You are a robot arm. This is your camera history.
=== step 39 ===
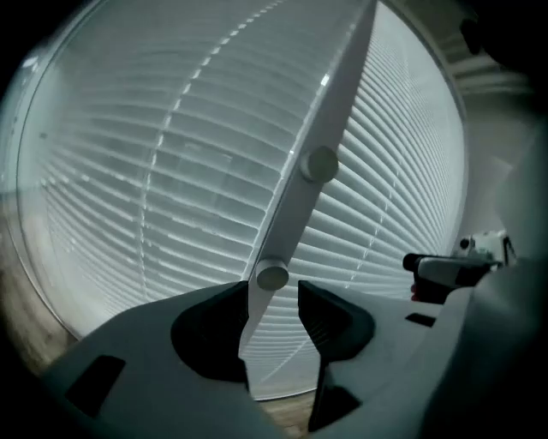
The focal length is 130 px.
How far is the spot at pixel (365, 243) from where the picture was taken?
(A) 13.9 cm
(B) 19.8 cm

(B)

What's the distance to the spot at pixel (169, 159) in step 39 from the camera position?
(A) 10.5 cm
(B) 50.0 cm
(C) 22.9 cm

(A)

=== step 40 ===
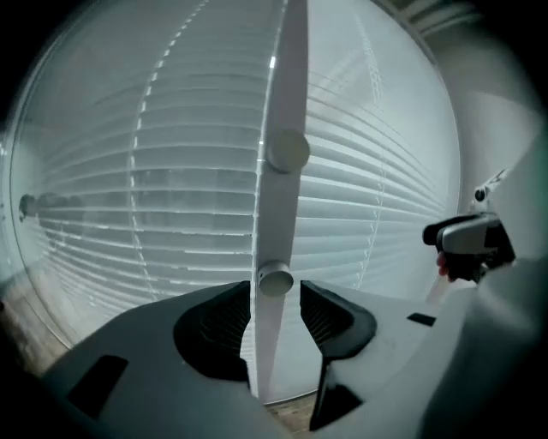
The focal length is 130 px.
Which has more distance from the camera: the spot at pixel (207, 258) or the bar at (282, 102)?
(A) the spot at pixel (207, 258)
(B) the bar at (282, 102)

(A)

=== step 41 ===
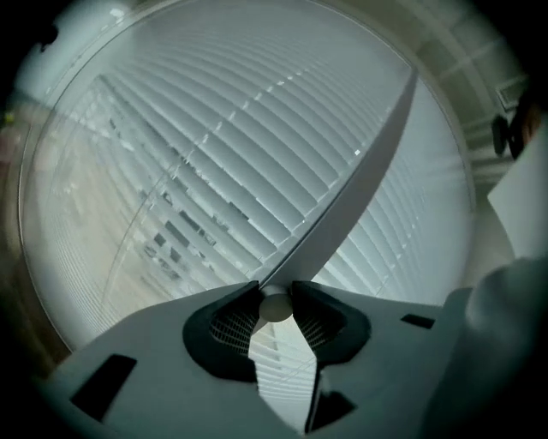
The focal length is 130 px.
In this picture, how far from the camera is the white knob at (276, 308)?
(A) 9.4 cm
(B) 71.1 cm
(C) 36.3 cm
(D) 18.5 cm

(A)

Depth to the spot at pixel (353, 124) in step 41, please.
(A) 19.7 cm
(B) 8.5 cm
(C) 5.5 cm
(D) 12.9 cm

(D)

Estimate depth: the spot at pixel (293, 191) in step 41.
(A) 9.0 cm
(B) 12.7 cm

(B)

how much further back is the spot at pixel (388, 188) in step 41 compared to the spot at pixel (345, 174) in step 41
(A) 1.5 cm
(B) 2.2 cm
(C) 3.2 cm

(C)

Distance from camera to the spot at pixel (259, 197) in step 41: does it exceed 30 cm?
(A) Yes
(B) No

(B)

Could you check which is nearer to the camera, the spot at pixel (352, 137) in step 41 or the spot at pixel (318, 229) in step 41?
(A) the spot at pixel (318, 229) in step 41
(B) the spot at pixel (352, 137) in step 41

(A)

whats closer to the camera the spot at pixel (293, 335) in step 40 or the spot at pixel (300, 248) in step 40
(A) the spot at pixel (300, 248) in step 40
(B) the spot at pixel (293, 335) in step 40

(A)

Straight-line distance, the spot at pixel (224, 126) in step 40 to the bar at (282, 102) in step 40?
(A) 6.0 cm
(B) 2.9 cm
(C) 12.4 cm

(A)

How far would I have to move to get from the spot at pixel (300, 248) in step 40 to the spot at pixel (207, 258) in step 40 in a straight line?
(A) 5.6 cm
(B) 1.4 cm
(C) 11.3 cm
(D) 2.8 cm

(C)

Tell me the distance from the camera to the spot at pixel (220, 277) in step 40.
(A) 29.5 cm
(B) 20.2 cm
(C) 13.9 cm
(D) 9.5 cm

(C)

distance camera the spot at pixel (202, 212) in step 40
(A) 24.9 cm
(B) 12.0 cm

(B)

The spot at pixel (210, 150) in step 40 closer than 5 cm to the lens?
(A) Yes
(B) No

(B)

